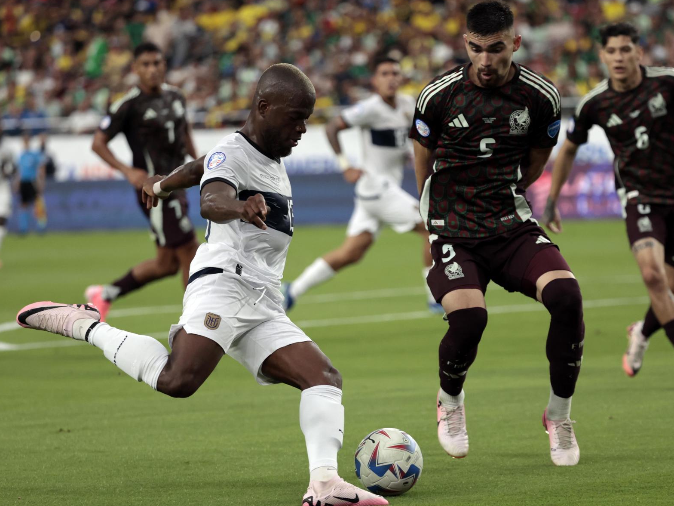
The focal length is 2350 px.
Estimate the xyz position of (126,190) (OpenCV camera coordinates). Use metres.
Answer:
(-5.13, -1.52, 57.24)

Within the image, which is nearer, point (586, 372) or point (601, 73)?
point (586, 372)

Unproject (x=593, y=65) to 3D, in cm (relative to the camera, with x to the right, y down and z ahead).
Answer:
(607, -443, 5557)

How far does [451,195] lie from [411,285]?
20.2 meters

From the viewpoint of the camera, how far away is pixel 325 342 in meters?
23.1

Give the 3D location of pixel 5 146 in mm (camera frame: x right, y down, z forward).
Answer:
(-6836, -2184, 48499)

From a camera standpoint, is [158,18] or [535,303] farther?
[158,18]

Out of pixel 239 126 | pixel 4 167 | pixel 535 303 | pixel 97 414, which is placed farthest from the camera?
pixel 239 126

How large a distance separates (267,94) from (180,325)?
46.5 inches

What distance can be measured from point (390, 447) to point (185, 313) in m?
1.16

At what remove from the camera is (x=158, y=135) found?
74.7 ft

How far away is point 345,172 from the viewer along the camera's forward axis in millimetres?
25579

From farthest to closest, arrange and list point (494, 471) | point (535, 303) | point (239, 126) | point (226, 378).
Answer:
point (239, 126) > point (535, 303) > point (226, 378) > point (494, 471)

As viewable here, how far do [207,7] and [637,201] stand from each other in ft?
169

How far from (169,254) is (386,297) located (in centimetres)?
814

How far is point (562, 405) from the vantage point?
12.5 m

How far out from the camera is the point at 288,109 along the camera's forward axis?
10806 mm

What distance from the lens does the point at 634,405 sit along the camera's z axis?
1573cm

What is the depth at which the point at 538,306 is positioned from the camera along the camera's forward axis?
2783 centimetres

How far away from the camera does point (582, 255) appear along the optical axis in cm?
3889

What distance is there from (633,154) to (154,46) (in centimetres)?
643

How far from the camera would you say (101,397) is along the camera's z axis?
1757cm

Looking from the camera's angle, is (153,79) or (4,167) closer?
(153,79)
